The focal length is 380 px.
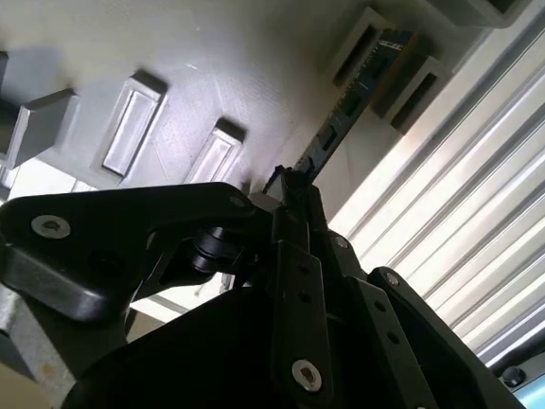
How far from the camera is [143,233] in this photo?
3.24 inches

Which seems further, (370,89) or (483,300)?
(483,300)

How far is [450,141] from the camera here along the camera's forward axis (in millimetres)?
216

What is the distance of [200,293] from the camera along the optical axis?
0.268 meters

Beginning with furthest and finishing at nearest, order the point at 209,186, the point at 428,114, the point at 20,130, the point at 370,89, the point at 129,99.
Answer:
the point at 428,114
the point at 129,99
the point at 20,130
the point at 370,89
the point at 209,186

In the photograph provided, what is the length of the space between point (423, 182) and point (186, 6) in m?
0.163

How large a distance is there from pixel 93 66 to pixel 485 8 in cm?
17.9

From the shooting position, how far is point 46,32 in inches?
7.18

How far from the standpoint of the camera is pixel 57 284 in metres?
0.065

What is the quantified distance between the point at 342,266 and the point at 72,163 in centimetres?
17.5

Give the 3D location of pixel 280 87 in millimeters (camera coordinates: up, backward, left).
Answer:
(60, -194, -4)

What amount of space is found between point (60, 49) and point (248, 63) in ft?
0.303

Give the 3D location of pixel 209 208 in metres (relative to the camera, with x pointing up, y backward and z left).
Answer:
(-0.001, -0.102, 0.017)

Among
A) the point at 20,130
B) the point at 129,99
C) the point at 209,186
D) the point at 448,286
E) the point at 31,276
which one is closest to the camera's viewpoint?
the point at 31,276

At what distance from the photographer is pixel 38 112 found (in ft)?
0.557

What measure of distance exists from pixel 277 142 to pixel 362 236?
0.088 metres

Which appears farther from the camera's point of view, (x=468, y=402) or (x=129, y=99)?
(x=129, y=99)

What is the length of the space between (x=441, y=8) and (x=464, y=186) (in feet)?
0.351

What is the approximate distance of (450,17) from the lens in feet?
0.575

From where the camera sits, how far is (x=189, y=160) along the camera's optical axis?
0.211 metres

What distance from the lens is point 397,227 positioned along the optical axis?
24.3 centimetres

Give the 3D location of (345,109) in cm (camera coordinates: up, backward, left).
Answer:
(3.8, -14.8, -2.9)

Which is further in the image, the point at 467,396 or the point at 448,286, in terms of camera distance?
the point at 448,286
